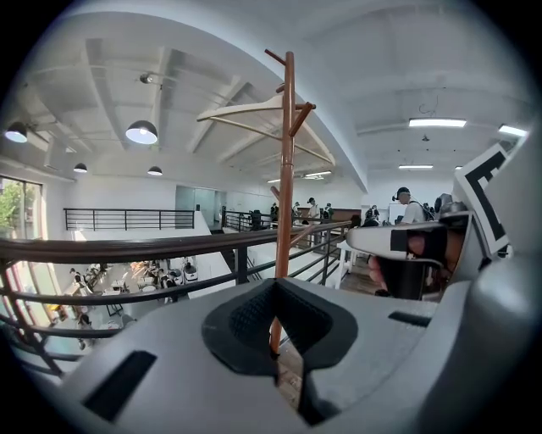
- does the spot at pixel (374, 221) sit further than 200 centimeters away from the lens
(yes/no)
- Yes
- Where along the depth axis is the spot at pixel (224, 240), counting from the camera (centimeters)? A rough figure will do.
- Roughly 61 centimeters from the viewpoint.
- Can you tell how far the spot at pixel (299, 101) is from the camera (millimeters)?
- I'd say 973 millimeters.
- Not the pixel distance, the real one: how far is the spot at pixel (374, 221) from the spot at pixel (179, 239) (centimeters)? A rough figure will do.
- Just about 385 centimeters.
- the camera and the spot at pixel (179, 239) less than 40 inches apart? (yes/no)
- Yes
